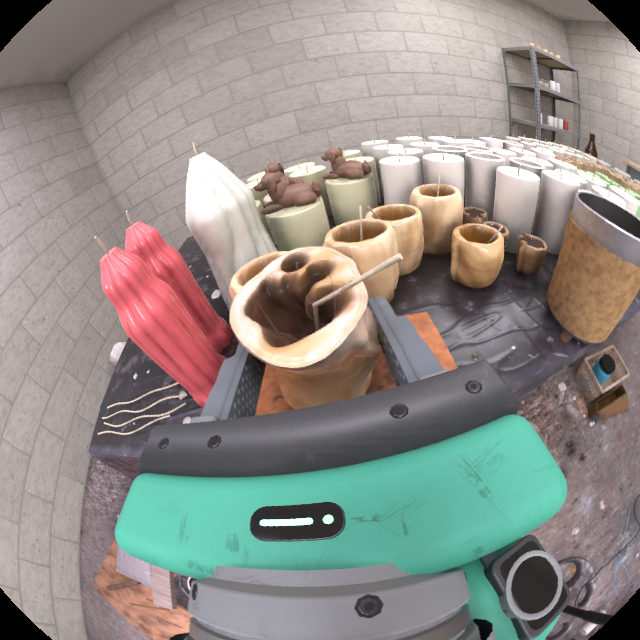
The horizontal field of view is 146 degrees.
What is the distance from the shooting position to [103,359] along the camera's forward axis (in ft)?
4.783

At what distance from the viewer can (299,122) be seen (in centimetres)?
166.4

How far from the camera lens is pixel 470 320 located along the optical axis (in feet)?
0.741

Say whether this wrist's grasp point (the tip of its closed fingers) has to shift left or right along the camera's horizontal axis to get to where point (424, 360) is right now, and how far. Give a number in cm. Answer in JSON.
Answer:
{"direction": "right", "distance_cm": 4.1}

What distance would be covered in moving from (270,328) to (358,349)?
0.052 m

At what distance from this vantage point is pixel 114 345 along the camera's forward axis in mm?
1528

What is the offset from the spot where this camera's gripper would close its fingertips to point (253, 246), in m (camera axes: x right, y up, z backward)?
(-0.070, 0.085, -0.109)

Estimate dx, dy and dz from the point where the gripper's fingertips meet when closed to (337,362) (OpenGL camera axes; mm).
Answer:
(9, -12, 58)

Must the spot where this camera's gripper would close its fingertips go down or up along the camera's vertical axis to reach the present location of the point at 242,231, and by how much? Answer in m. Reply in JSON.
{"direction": "up", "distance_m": 0.097}

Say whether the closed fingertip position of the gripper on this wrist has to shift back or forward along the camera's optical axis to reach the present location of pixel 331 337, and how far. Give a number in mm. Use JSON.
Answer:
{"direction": "back", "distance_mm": 64}

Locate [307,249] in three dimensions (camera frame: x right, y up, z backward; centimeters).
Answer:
(-0.7, 4.0, -13.8)

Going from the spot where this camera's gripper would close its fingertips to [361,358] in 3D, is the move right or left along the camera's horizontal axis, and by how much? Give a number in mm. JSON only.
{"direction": "right", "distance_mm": 22}

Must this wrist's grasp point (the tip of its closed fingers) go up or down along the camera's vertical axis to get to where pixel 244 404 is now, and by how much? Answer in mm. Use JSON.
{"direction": "down", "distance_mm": 34}

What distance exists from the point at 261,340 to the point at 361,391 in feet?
0.225

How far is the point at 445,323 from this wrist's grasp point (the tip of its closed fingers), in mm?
152

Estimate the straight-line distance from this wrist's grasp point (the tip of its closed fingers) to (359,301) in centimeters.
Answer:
5.8

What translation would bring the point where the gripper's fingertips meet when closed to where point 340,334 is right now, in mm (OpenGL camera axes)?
(10, -1, 64)

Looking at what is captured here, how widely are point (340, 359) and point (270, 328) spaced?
5.0 centimetres

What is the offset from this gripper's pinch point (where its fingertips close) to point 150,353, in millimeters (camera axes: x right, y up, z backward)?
(-129, -22, -11)

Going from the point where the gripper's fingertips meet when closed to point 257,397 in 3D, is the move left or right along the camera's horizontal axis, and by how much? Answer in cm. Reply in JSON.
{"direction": "left", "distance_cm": 2.9}
